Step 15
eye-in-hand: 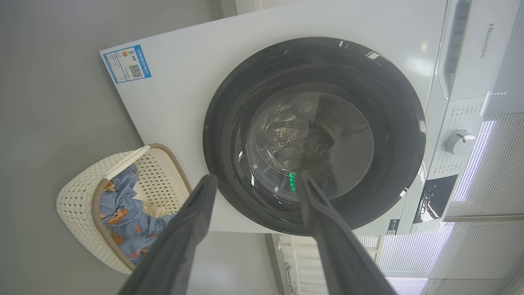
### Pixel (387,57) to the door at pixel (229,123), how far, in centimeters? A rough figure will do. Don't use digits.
thirty-two centimetres

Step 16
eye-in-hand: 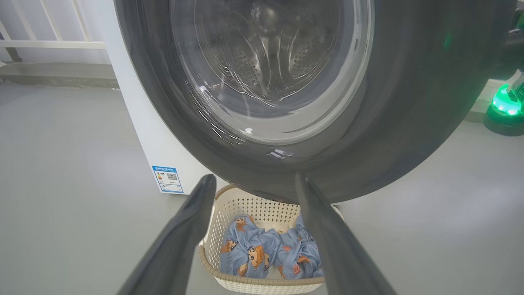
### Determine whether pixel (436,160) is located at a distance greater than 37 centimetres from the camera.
yes

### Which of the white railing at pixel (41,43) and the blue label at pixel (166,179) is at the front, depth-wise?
the blue label

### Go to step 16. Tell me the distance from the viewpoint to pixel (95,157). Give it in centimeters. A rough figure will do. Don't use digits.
seventy-three centimetres

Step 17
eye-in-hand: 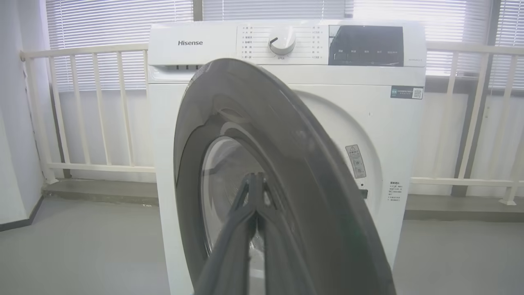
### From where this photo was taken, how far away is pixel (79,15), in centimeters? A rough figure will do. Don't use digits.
one hundred seventeen centimetres

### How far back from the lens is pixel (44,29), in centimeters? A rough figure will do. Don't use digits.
one hundred twenty centimetres

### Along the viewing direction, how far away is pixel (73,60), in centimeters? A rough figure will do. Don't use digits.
one hundred fifteen centimetres

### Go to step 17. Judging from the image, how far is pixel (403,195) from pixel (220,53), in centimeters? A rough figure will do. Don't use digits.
fifty-one centimetres

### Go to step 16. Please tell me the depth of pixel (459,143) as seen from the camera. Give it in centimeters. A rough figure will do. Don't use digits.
ninety-four centimetres

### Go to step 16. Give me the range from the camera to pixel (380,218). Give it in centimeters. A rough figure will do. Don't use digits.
sixty-one centimetres

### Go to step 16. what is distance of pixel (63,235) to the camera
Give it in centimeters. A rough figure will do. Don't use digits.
fifty centimetres

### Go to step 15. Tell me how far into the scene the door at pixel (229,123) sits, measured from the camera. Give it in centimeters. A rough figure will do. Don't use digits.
forty-four centimetres

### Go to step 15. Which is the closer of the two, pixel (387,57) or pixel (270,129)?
pixel (387,57)

